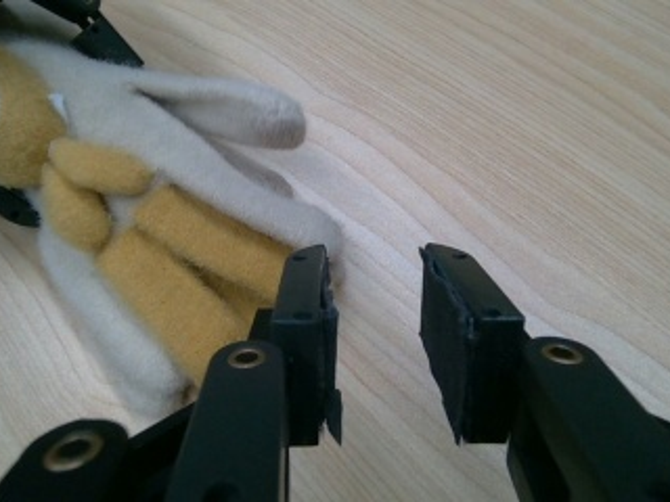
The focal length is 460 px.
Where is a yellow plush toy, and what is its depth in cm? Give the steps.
Location: (168, 237)
Edge pixels: (42, 248), (261, 87)
Size in the image = sqrt((261 - 42)**2 + (248 - 87)**2) = 272 px
Physical size ~ 9.2 cm
Distance from the camera = focal length * physical size / size in the image = 460 * 9.2 / 272 = 15.6 cm
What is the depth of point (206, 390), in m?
0.062
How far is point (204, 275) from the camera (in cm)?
15.2
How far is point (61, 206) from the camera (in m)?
0.140
